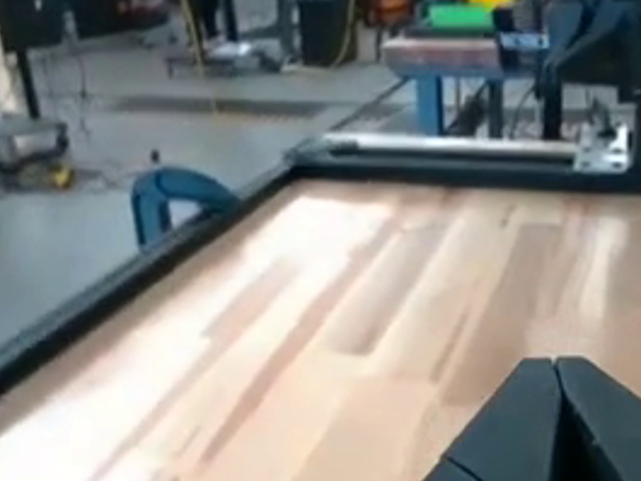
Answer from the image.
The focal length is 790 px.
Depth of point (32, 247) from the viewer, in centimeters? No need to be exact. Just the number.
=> 326
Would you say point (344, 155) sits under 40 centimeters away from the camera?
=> no
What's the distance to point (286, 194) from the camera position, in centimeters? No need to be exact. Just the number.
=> 78
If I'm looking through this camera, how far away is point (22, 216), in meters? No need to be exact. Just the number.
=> 3.61
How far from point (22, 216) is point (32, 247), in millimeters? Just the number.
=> 398
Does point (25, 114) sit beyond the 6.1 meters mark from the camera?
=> no
